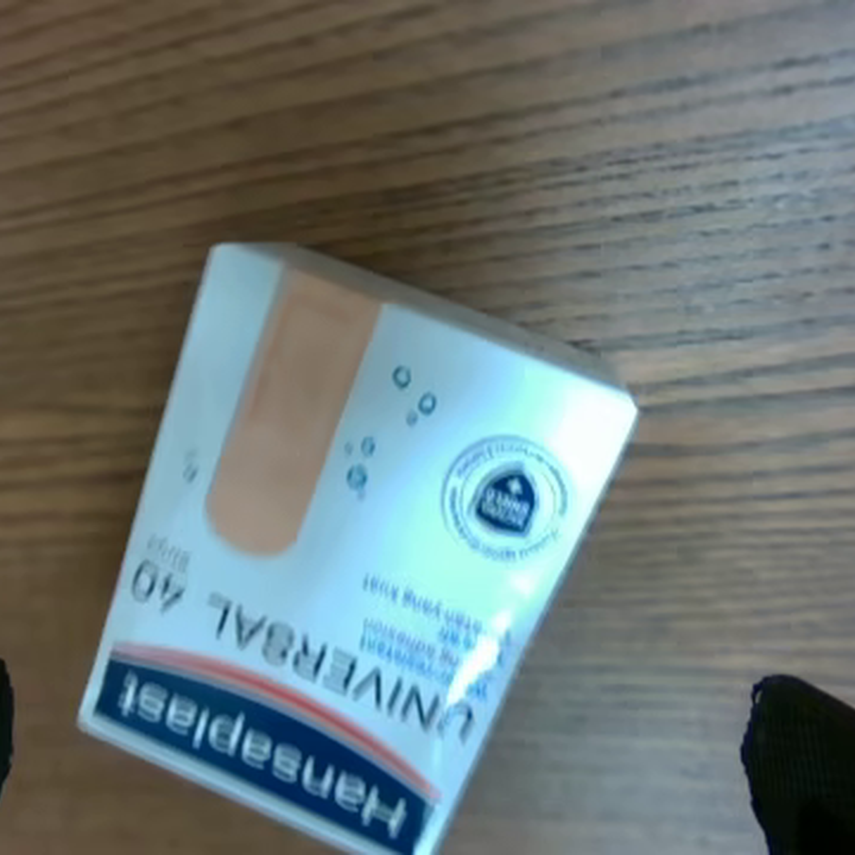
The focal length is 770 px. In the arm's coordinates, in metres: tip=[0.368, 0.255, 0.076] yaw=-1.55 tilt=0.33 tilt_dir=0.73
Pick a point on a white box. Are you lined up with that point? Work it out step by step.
White box: at (390, 440)
Spot straight below the gripper: (429, 558)
Error right in the picture: about -0.008 m
Error up in the picture: about 0.022 m
Picture right, in the arm's axes = (cos(yaw), sin(yaw)) = (cos(-1.55), sin(-1.55)) = (0.021, -1.000)
Picture up, in the arm's axes = (-sin(yaw), cos(yaw)) = (1.000, 0.021)
Move = error right * picture right + error up * picture up = -0.008 * (0.021, -1.000) + 0.022 * (1.000, 0.021) = (0.022, 0.008) m
New position = tip + move = (0.368, 0.255) + (0.022, 0.008) = (0.390, 0.263) m
Distance to move = sqrt(0.022^2 + 0.008^2) = 0.023 m
Lined up (within 0.02 m)? 0.023 >= 0.02, so no
